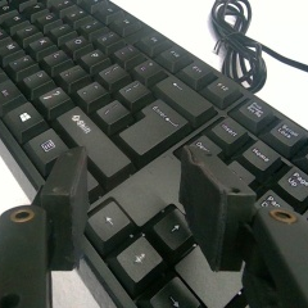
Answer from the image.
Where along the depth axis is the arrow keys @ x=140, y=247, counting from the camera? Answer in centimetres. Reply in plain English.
It's roughly 10.9 centimeters from the lens.
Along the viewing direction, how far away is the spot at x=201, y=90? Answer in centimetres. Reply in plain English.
It's about 16.7 centimeters away.
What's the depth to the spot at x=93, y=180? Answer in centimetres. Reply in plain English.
Depth: 12.3 centimeters.
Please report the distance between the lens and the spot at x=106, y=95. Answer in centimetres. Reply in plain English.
15.3 centimeters or so.
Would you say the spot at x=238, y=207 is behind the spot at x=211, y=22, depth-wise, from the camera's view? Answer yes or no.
No
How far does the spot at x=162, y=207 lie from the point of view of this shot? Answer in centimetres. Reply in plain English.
Somewhere near 12.3 centimeters.
